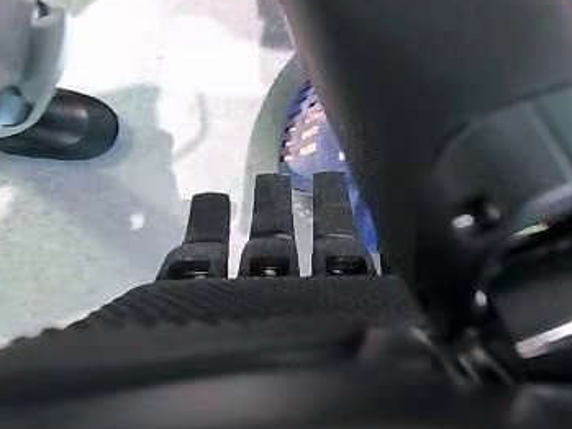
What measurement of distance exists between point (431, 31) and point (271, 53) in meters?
0.527

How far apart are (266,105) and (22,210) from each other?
263 mm

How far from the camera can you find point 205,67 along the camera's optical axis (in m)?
0.533

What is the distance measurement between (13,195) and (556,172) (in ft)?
1.697

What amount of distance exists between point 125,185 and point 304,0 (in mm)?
473

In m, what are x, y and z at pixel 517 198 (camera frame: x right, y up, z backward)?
(0.024, 0.002, -0.050)

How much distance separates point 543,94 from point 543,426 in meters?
0.034

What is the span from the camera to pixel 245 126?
0.555 m

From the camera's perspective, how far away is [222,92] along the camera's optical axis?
54.2 centimetres

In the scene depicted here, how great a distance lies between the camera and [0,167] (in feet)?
1.573

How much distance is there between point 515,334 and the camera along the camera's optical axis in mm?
55

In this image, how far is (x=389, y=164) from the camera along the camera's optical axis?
0.201 feet

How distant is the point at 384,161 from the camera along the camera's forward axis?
0.062 m

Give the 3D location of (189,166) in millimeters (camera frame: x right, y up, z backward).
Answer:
(-103, 53, -536)

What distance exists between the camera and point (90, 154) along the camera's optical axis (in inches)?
19.53

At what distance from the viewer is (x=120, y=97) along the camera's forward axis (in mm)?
507

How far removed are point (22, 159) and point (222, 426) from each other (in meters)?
0.500

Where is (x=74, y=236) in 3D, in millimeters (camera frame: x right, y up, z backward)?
(-203, -19, -504)
